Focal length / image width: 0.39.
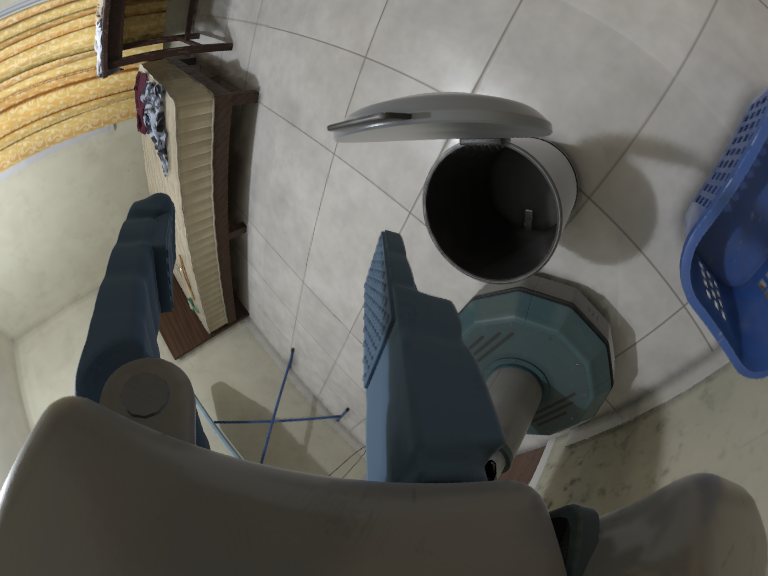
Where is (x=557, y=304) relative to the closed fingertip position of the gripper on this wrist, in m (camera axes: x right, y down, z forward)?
(0.414, 0.053, 0.477)

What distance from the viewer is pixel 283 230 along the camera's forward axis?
5.090 ft

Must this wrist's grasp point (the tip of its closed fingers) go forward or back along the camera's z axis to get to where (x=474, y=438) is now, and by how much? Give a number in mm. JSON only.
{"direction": "back", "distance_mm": 95}

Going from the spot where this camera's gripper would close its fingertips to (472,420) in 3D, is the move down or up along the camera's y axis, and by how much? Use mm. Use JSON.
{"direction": "down", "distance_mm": 40}

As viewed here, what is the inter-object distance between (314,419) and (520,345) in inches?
75.13

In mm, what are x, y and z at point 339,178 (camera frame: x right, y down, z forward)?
(-174, -429, 1109)

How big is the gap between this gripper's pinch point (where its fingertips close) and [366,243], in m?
1.047

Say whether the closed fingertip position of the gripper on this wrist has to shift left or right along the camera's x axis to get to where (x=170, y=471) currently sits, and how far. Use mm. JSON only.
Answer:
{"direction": "left", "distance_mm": 18}

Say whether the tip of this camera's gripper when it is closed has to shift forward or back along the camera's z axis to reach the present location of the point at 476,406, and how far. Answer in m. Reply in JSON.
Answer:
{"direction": "back", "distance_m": 0.087}

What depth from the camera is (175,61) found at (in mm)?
1275

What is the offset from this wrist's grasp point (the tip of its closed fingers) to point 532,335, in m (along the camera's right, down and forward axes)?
(0.362, 0.128, 0.505)

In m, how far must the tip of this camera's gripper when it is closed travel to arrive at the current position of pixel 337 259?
1.226

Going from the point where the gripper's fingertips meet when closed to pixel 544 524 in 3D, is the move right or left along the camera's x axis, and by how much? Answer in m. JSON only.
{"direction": "right", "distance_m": 0.030}

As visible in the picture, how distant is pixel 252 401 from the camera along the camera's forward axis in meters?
2.216

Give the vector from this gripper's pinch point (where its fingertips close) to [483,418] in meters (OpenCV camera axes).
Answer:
(0.026, 0.041, -0.090)

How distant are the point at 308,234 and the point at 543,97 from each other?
1164mm

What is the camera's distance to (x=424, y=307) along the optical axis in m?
0.084

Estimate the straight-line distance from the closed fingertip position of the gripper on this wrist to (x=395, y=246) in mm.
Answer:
25

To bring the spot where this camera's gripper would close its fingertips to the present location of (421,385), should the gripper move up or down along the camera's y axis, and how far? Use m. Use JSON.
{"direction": "down", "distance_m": 0.034}

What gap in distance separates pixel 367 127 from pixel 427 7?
0.759m
